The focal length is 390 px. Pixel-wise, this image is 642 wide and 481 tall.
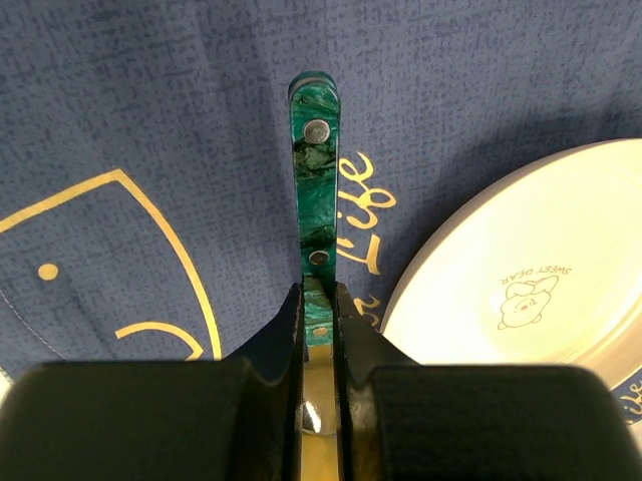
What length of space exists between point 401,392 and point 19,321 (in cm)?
17.2

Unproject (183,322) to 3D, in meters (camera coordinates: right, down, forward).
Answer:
(-0.062, 0.034, 0.171)

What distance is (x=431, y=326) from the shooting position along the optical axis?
0.211 meters

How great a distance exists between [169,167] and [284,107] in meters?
0.045

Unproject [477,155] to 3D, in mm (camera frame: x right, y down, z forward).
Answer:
(64, -37, 163)

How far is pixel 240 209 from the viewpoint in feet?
0.494

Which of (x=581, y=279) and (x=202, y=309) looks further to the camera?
(x=581, y=279)

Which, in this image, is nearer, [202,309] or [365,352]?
[365,352]

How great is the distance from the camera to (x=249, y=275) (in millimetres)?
168

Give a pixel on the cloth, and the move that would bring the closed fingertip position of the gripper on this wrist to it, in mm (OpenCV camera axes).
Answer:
[150, 110], offset (-53, -60, -26)

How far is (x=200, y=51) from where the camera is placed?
11.8cm

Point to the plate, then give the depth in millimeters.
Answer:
[532,271], 210 millimeters

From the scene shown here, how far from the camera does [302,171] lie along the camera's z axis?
0.097 meters

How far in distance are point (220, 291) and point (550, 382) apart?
14.9 cm

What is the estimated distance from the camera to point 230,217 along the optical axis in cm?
15.1

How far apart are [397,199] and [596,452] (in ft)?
0.459

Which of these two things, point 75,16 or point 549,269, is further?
point 549,269

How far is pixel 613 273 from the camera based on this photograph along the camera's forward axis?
8.97 inches

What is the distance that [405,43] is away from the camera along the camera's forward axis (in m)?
0.133
